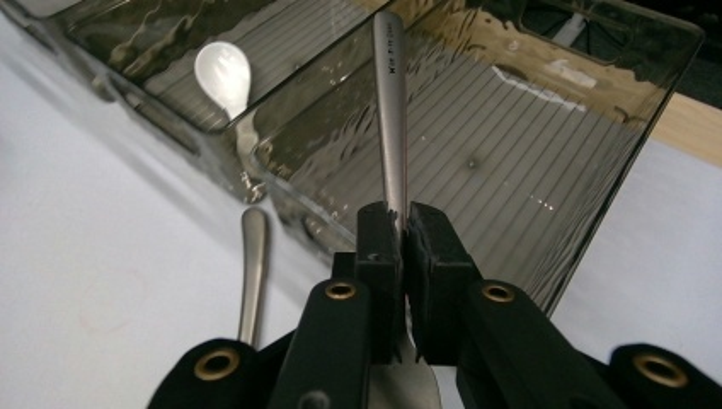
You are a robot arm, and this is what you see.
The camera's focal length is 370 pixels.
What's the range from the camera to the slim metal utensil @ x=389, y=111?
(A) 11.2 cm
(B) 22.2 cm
(A)
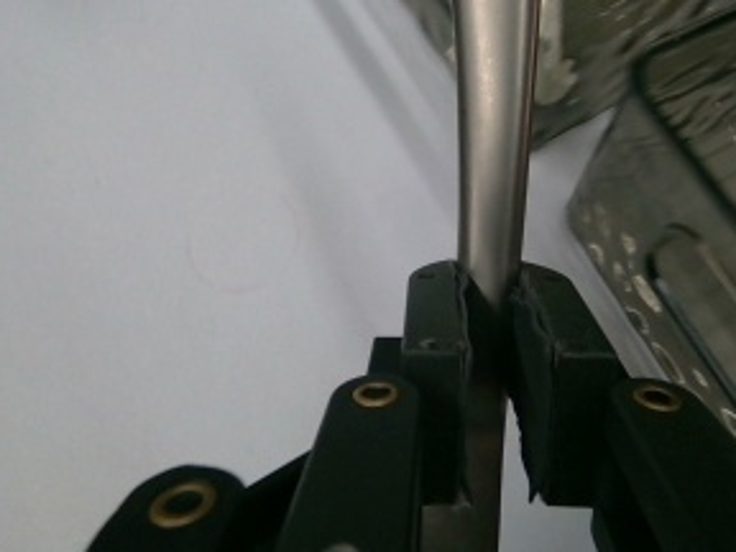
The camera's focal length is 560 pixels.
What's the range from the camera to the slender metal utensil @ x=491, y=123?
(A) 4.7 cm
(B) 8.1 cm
(B)
